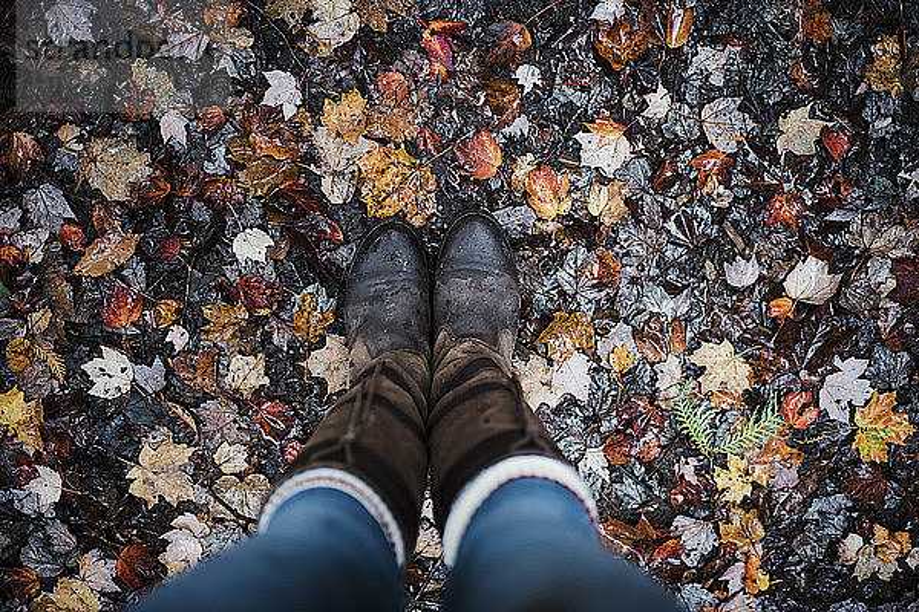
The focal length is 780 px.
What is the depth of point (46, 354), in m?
0.936
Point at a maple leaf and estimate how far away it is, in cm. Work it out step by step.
Position in the image: (397, 185)
Opposite edges: (363, 156), (434, 213)
Apparent size = sqrt((434 - 363)^2 + (213 - 156)^2) = 91 px
Physical size: about 10.9 cm
Distance from the camera = focal length * physical size / apparent size = 780 * 10.9 / 91 = 93.4 cm
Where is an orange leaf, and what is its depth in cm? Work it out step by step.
Position in the image: (879, 427)
Opposite edges: (867, 459), (892, 392)
Apparent size = sqrt((892 - 867)^2 + (459 - 392)^2) = 72 px
Physical size: about 8.7 cm
Distance from the camera = focal length * physical size / apparent size = 780 * 8.7 / 72 = 94.2 cm
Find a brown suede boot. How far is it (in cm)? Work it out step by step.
Position in the image: (480, 381)
Opposite edges: (449, 562), (470, 216)
Apparent size = sqrt((470 - 449)^2 + (562 - 216)^2) = 347 px
Physical size: about 32.7 cm
Distance from the camera = focal length * physical size / apparent size = 780 * 32.7 / 347 = 73.5 cm
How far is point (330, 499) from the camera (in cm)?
59.1
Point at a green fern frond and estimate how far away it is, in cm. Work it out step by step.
Position in the image: (737, 438)
Opposite edges: (676, 416), (780, 435)
Apparent size = sqrt((780 - 676)^2 + (435 - 416)^2) = 106 px
Physical size: about 12.9 cm
Distance from the camera = focal length * physical size / apparent size = 780 * 12.9 / 106 = 94.9 cm
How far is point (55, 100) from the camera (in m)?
0.917
